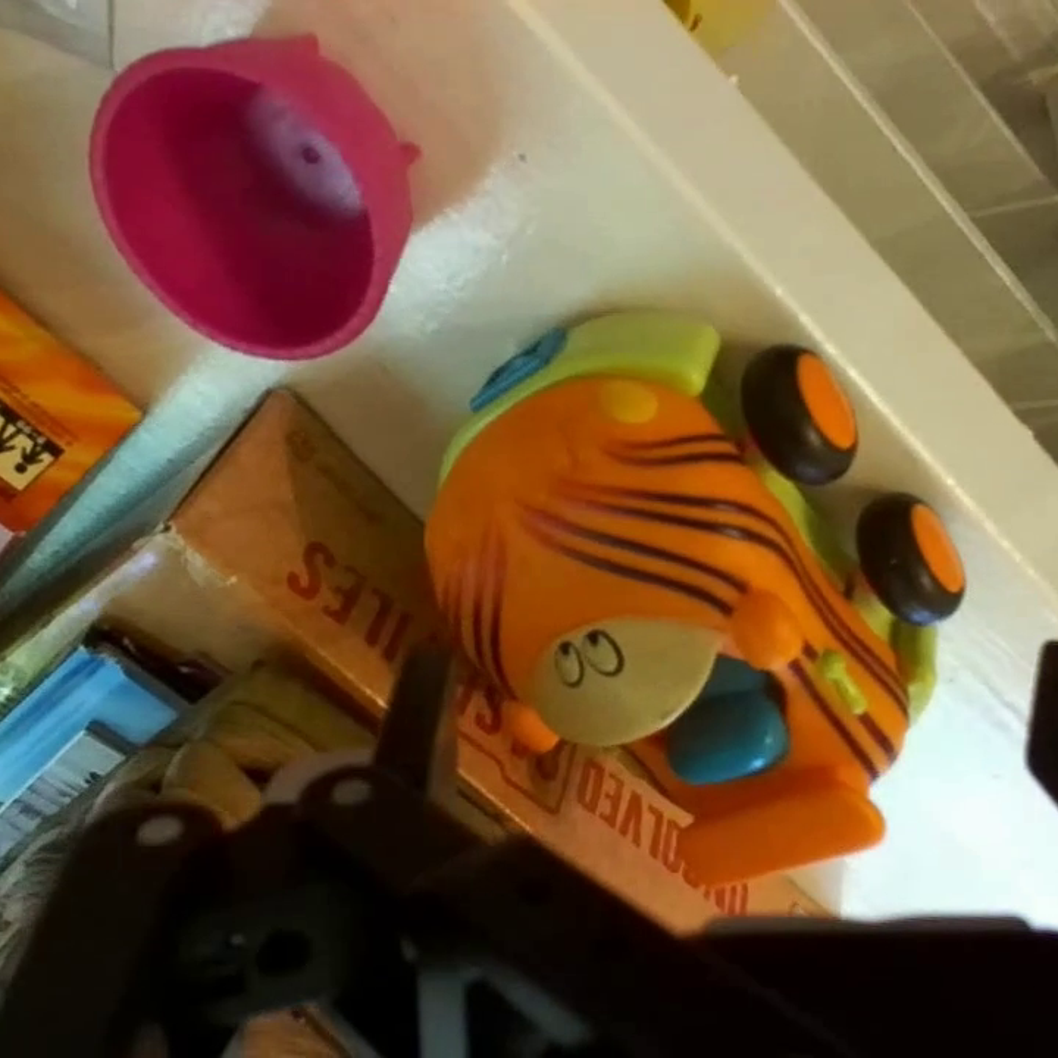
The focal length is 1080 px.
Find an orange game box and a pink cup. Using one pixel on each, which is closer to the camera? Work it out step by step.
Orange game box: at (542, 781), depth ≈ 27.6 cm
Pink cup: at (247, 200), depth ≈ 22.5 cm
Depths: 22.5 < 27.6
Closer to the camera: pink cup
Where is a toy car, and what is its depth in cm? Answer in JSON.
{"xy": [614, 529], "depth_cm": 19.7}
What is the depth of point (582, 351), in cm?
21.5
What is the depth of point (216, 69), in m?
0.180
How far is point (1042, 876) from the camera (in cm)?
31.3
